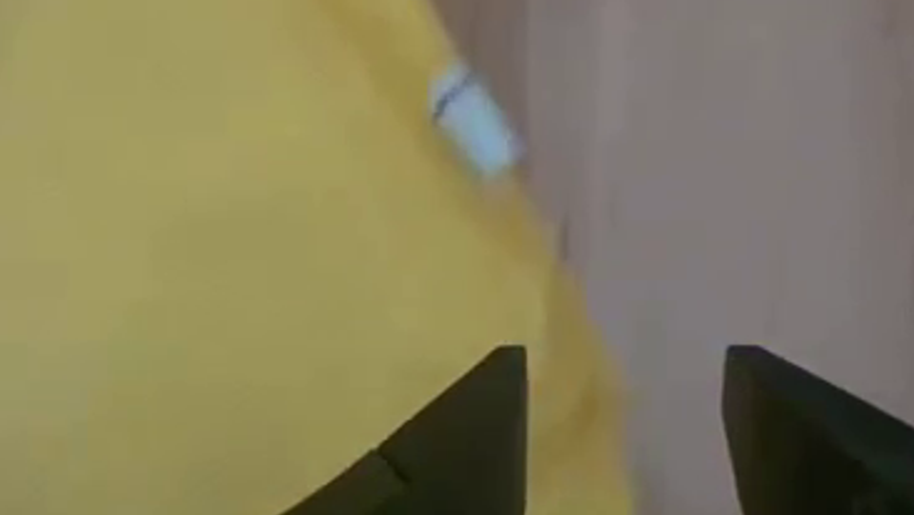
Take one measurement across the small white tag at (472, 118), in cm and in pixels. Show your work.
Physical span ≈ 2.4 cm
Edges: (439, 77), (511, 166)
Span in pixels = √((511 − 439)² + (166 − 77)²) = 114 px
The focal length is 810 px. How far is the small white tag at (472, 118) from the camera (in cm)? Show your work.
Distance = focal length × physical span / span in pixels = 810 × 2.4 / 114 = 17.1 cm
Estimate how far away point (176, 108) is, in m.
0.157
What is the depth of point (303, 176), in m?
0.158
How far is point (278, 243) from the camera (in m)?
0.153
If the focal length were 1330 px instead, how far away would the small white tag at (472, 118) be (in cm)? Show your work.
Distance = focal length × physical span / span in pixels = 1330 × 2.4 / 114 = 28.0 cm
